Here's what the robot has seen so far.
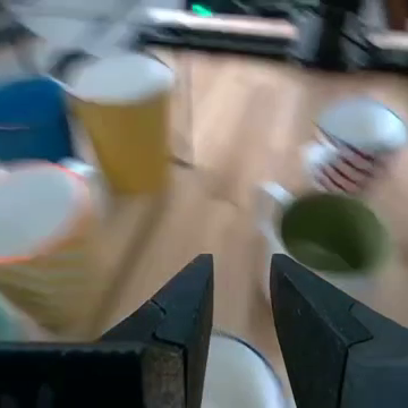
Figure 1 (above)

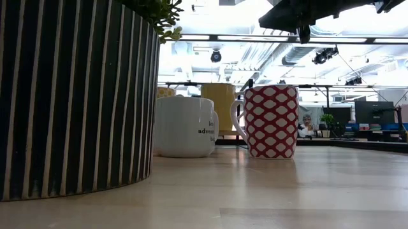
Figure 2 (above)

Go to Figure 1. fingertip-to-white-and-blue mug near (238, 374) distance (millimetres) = 128
